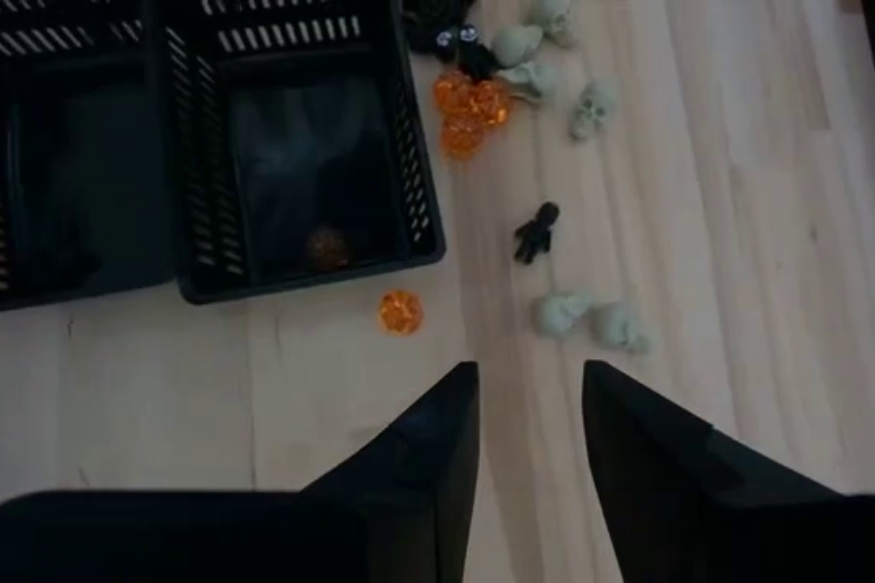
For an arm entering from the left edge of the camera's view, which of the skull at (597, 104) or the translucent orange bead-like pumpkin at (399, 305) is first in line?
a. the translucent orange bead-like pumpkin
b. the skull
a.
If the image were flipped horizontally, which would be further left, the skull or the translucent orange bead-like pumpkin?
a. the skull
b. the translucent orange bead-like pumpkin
a.
